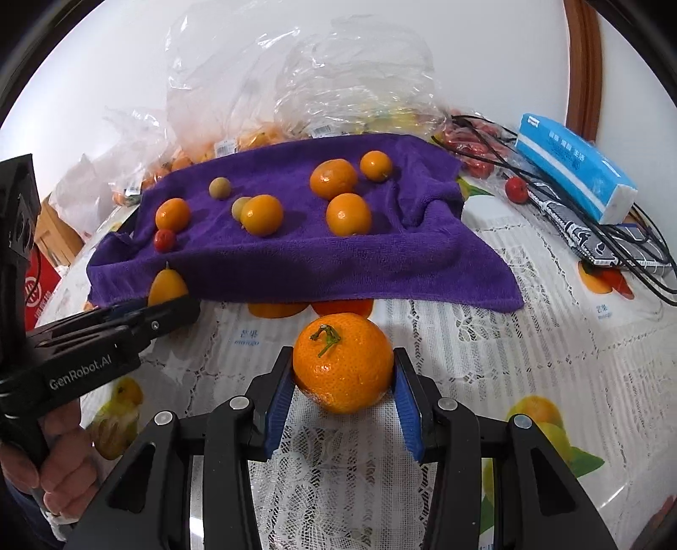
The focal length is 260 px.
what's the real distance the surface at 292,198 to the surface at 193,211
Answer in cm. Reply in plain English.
As the crow flies, the surface at 292,198 to the surface at 193,211 is 12.7 centimeters.
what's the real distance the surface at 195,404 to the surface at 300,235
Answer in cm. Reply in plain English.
As the crow flies, the surface at 195,404 to the surface at 300,235 is 14.3 centimeters.
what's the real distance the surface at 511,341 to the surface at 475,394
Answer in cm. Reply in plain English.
As the crow flies, the surface at 511,341 to the surface at 475,394 is 4.0 centimeters.
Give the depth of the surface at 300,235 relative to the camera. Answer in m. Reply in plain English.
Measured from the camera, the surface at 300,235 is 0.200 meters away.
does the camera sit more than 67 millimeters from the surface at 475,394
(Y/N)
Y
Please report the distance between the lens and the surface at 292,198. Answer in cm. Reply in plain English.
The z-distance from the camera to the surface at 292,198 is 24.3 centimeters.
